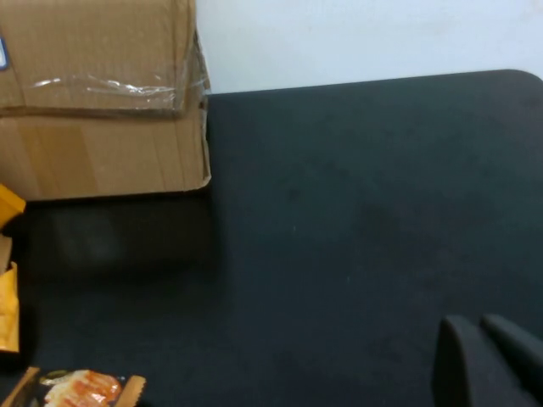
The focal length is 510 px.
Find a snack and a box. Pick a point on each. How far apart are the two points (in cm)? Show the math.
Snack: pixel (86, 387), depth ≈ 33.0 cm
Box: pixel (74, 54), depth ≈ 38.6 cm
Offset in the image plane ≈ 23.1 cm
Depth offset = 38.6 - 33.0 = 5.6 cm
Distance = sqrt(offset in the image plane^2 + depth offset^2) = sqrt(23.1^2 + 5.6^2) = 23.8 cm
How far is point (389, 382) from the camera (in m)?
0.348
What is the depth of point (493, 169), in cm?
51.4
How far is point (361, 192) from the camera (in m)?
0.491
